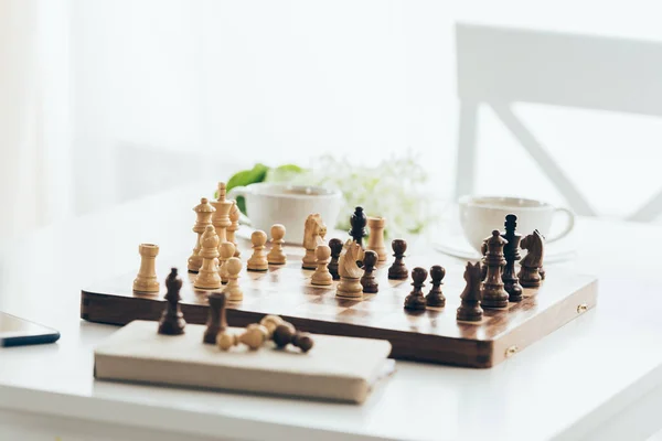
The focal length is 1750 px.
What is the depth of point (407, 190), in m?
2.12
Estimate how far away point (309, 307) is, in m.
1.56
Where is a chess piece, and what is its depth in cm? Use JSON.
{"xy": [511, 259], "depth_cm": 163.4}
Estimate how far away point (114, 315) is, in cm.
159.2
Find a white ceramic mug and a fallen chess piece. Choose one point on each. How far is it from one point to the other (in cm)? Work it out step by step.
White ceramic mug: pixel (288, 206), depth ≈ 193.4 cm
Fallen chess piece: pixel (291, 337), depth ≈ 140.0 cm
Offset across the image ≈ 11.0 cm
Depth offset = 193.4 − 140.0 = 53.4 cm
Distance = √(offset across the image² + depth offset²) = √(11.0² + 53.4²) = 54.5 cm
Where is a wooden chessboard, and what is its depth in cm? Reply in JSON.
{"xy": [367, 312], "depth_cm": 155.5}
